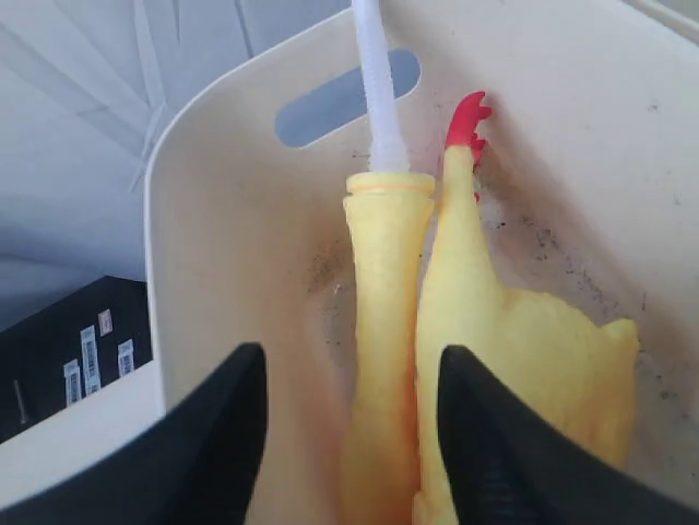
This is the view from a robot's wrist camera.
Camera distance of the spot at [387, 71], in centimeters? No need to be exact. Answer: about 24 cm
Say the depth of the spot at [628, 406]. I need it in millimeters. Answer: about 192 mm
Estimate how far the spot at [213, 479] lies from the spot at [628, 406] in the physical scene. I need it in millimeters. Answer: about 165 mm
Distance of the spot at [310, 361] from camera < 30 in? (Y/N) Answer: Y
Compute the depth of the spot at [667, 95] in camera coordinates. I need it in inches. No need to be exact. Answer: about 7 in
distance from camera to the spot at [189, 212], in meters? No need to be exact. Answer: about 0.21 m
